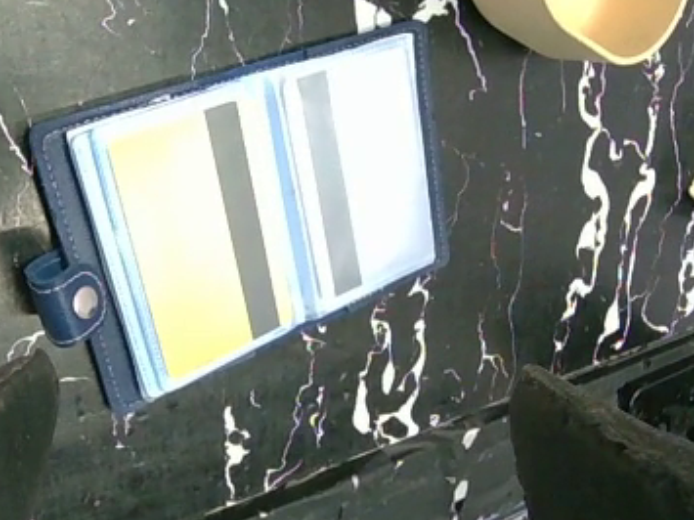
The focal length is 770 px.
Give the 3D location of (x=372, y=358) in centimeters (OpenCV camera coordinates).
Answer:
(1.1, 4.3, 33.3)

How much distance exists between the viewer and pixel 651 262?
0.450 m

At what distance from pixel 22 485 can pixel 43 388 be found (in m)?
0.019

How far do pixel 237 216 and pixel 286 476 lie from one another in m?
0.121

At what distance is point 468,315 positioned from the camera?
36.4 centimetres

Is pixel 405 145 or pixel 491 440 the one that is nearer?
pixel 405 145

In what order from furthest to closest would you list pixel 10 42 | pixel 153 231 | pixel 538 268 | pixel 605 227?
pixel 605 227
pixel 538 268
pixel 153 231
pixel 10 42

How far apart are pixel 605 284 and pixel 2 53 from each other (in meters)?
0.328

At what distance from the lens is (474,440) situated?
1.287 feet

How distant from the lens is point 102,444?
0.862 ft

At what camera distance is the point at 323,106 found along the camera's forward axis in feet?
0.896

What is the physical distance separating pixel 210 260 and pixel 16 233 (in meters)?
0.063

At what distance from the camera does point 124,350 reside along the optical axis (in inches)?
9.88

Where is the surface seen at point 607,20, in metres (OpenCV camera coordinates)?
(0.114, -0.105, 0.347)

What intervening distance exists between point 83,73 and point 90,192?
0.120 ft

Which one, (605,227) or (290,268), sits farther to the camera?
(605,227)

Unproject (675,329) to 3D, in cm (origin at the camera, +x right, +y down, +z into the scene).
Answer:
(20.2, 4.3, 48.5)

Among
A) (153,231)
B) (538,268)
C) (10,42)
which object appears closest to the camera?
(10,42)

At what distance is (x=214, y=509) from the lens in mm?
300

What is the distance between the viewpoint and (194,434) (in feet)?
0.938

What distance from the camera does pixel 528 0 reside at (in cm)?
28.7

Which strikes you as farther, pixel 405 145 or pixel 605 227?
pixel 605 227

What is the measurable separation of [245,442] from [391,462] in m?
0.088
